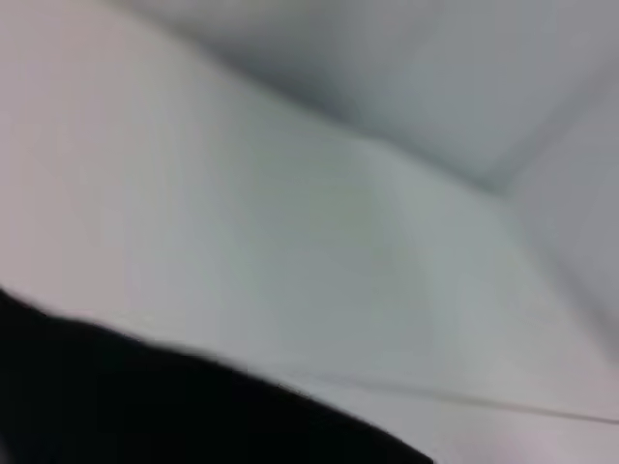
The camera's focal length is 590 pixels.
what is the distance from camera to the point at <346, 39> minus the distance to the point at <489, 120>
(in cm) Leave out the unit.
-13.2
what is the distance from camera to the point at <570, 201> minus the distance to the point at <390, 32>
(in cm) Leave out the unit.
16.6
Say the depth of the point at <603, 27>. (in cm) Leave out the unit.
88.1
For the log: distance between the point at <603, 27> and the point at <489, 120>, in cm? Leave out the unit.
20.3
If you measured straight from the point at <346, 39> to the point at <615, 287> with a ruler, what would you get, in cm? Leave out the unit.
57.6
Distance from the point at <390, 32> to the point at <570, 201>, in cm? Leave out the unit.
43.0
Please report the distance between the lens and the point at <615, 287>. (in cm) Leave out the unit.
94.5
